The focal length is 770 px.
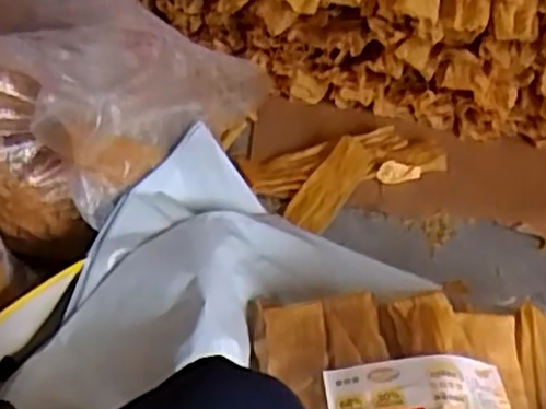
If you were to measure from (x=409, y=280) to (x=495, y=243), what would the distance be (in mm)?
177

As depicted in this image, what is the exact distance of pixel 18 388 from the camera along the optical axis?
82.6 cm

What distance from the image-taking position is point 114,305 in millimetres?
882

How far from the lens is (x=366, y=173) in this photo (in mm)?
1242

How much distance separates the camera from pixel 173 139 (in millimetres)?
1049

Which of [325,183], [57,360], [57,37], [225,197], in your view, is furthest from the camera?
[325,183]

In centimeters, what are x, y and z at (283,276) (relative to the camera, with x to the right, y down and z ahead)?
(1.4, 9.7, 104.5)

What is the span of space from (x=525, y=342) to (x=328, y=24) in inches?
25.08

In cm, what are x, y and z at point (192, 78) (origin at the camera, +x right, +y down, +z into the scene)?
(-10.8, -16.8, 102.7)

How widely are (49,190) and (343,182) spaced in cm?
48.1

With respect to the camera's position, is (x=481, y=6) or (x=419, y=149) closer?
(x=481, y=6)

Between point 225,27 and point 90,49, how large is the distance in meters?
0.481

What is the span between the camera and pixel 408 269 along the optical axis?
3.744 ft

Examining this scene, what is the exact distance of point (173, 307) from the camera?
876 mm

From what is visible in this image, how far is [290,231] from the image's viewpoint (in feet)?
3.665

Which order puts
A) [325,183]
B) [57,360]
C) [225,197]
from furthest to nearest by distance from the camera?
1. [325,183]
2. [225,197]
3. [57,360]

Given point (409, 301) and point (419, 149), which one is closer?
point (409, 301)

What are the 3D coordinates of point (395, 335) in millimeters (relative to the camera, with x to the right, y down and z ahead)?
(141, 152, 899)

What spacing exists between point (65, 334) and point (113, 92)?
0.294m

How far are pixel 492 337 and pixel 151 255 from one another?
1.386 feet

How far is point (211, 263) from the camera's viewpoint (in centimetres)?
93.1

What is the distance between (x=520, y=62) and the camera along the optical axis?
4.204 ft

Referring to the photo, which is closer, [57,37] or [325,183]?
[57,37]
